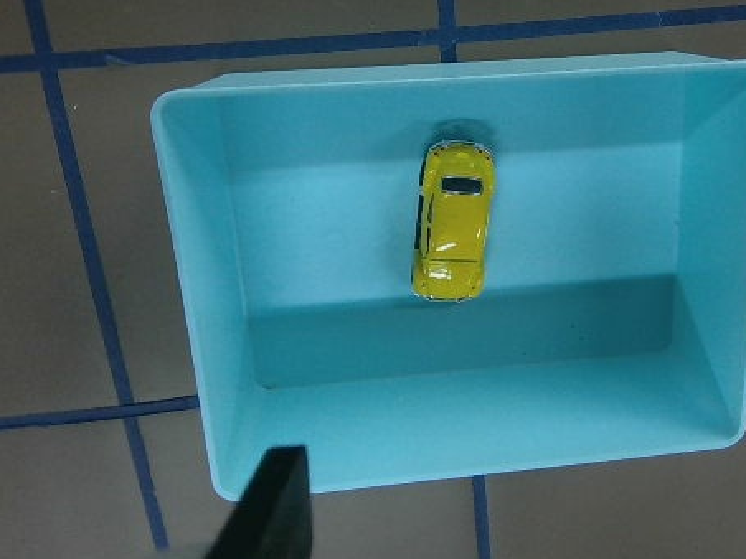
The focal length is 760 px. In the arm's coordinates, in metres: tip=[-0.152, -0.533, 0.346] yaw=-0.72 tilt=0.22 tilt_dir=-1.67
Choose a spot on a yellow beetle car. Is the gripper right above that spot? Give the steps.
Yellow beetle car: pixel (457, 182)
Going straight down, the gripper lands at: (427, 132)
Offset right in the picture ≈ 0.016 m
Offset up in the picture ≈ -0.026 m
Picture right, in the arm's axes = (cos(yaw), sin(yaw)) = (cos(-0.72), sin(-0.72)) = (0.752, -0.659)
Picture up, in the arm's axes = (-sin(yaw), cos(yaw)) = (0.659, 0.752)
Move = offset right × picture right + offset up × picture up = 0.016 × (0.752, -0.659) + (-0.026) × (0.659, 0.752) = (-0.005, -0.030) m
Goal = tip + move = (-0.152, -0.533) + (-0.005, -0.030) = (-0.157, -0.563) m
Length of the move = √((-0.005)² + (-0.030)²) = 0.030 m
Lined up (within 0.02 m)? 0.030 ≥ 0.02, so no
